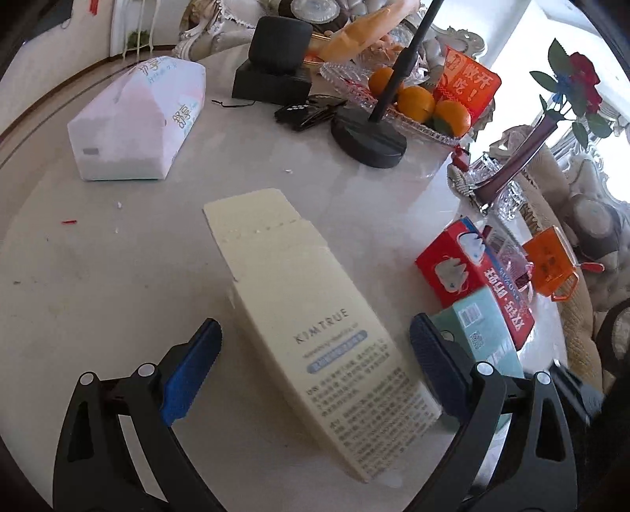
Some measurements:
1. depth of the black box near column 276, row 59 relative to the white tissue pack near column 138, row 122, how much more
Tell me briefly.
by 10.7 centimeters
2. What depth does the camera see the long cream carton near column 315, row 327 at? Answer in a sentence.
It's 7.9 centimeters away.
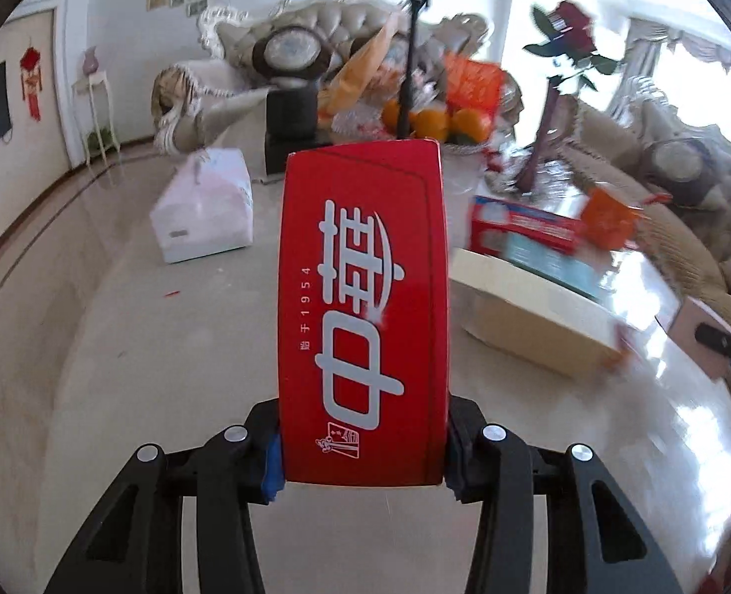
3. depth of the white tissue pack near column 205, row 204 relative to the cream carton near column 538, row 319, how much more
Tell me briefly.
by 6.7 centimeters
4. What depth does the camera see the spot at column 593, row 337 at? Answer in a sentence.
It's 15.6 centimeters away.
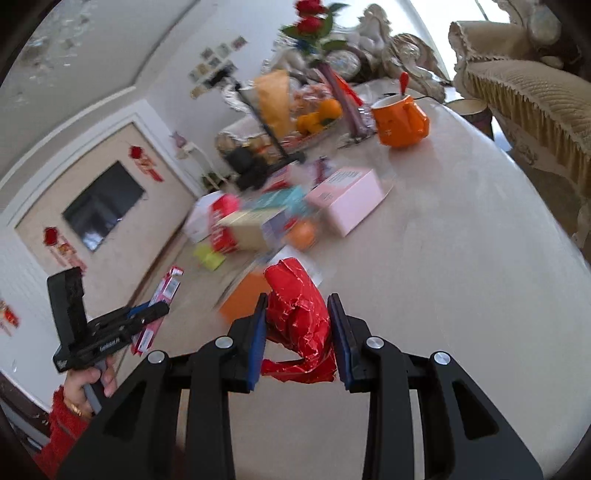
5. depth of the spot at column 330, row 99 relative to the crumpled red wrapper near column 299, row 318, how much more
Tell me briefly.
by 44.6 centimeters
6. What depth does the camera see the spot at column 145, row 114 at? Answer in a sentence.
It's 254.4 centimeters away.
